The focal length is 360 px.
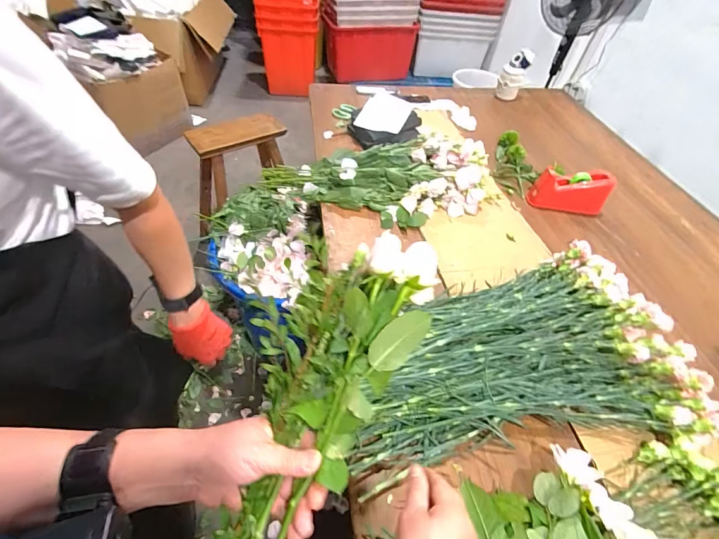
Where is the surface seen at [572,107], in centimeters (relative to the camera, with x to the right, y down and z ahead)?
(94.1, -71.4, 160.4)

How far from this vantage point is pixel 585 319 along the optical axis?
2.272 feet

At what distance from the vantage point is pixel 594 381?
62.9 centimetres

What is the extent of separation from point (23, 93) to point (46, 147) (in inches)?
2.19

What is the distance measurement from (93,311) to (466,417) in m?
0.590

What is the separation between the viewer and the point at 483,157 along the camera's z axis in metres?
1.088

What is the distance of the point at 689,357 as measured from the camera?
0.635m

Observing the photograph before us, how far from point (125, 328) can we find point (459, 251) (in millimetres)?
729

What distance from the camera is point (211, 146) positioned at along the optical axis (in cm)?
140.9

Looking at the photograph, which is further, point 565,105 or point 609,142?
point 565,105

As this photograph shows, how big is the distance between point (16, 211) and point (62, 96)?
0.505 feet

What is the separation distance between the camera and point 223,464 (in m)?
0.295

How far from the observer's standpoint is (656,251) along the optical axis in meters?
1.061

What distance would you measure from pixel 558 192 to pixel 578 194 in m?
0.055

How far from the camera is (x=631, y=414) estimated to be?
0.593 metres

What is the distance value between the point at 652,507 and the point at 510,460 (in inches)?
8.21

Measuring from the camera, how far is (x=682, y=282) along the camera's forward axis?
0.977 metres

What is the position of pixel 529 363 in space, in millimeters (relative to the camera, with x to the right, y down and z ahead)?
(300, 166, 632)

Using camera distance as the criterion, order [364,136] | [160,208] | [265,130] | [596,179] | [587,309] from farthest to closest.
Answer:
[265,130] > [364,136] > [596,179] > [587,309] > [160,208]

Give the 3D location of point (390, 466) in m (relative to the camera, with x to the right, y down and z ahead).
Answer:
(0.050, 0.315, 0.563)

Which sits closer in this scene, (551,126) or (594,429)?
(594,429)

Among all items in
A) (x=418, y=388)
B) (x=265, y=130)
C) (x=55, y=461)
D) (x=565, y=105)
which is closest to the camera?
(x=55, y=461)

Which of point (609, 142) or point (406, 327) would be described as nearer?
point (406, 327)
